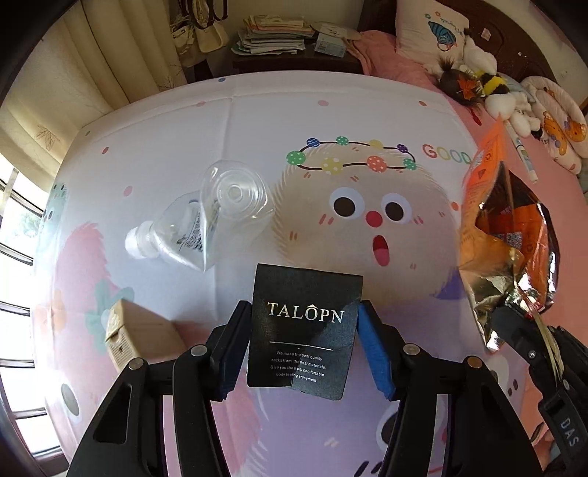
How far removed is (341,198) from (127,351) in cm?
18.7

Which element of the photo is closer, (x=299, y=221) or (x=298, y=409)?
(x=298, y=409)

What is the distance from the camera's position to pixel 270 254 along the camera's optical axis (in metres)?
0.167

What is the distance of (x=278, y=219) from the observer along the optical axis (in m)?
0.176

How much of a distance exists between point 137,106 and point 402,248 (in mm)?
408

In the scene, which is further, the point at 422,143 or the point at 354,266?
the point at 422,143

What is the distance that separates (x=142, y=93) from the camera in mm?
311

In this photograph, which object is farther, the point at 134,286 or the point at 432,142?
the point at 432,142

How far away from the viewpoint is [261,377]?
0.330 ft

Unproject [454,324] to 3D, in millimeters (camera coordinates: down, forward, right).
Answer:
(64, 158, 131)

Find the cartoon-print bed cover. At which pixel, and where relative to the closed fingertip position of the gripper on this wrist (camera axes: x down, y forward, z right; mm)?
[367,154], offset (-130, 71, 62)

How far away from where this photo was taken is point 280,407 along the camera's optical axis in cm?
13.4

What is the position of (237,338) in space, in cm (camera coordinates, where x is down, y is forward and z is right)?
(3.3, 8.0, -2.5)

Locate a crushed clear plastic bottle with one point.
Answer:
(206, 219)

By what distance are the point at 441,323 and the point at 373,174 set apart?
14.5 centimetres

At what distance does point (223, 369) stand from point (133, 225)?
0.592ft

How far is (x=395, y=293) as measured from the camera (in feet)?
0.537

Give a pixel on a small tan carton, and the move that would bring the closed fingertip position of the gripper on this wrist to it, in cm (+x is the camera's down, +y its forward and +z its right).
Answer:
[143,336], offset (1.4, -3.1, -9.1)

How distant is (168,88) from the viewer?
15.17 inches

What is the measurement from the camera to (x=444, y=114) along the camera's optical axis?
24.4 cm
